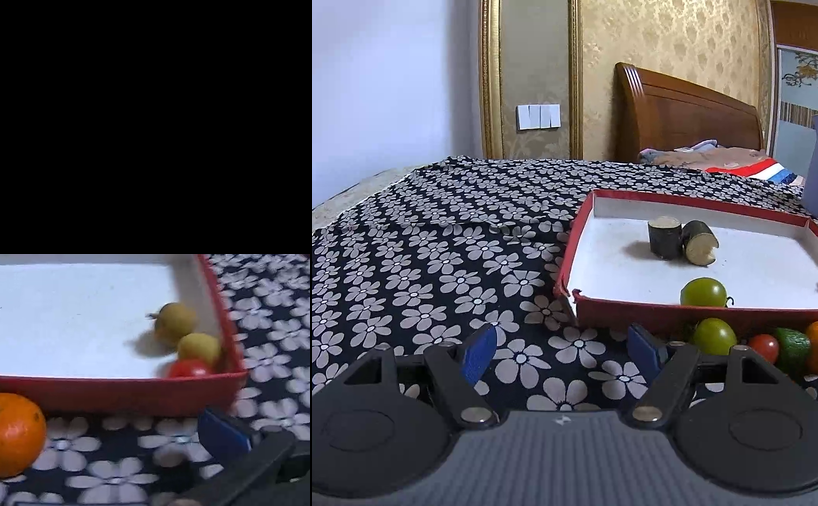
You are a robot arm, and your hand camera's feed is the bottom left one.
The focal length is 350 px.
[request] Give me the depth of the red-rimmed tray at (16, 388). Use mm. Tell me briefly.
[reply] Along the camera's viewing axis, the red-rimmed tray at (16, 388) is 167 mm out.
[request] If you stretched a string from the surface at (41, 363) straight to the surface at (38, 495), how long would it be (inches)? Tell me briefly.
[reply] Straight-line distance, the surface at (41, 363) to the surface at (38, 495): 3.9 in.
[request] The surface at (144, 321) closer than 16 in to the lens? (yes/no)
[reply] Yes
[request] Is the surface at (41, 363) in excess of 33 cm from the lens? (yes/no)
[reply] No
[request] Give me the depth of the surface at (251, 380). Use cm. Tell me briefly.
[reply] From the viewpoint of this photo, the surface at (251, 380) is 22.0 cm away.
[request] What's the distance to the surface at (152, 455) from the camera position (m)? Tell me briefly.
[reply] The surface at (152, 455) has a depth from the camera of 0.176 m.
